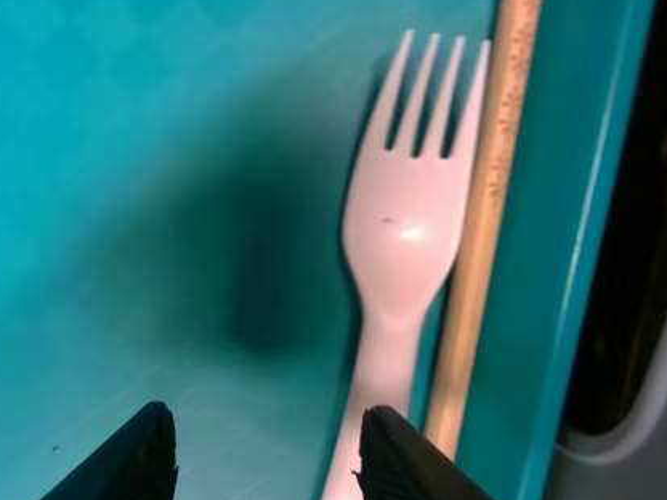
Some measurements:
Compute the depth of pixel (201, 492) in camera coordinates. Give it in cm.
Approximately 12.3cm.
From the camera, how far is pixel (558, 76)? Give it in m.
Approximately 0.111m.
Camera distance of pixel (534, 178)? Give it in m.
Approximately 0.113m.
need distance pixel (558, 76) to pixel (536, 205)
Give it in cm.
Approximately 2.6cm.
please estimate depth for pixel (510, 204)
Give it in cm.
Approximately 11.6cm.
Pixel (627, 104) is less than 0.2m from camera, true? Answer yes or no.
Yes.
